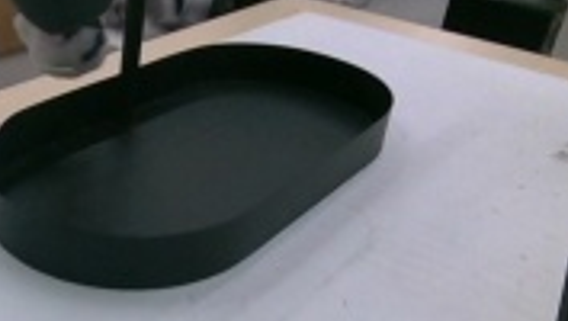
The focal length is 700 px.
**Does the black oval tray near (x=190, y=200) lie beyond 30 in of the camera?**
no

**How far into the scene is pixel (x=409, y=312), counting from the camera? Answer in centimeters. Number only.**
32.6

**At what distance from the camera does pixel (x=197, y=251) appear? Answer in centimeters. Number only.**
31.2

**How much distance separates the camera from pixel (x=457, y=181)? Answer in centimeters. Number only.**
45.6

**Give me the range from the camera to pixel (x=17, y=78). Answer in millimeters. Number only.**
2024

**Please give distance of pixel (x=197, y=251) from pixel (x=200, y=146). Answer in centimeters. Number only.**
14.4

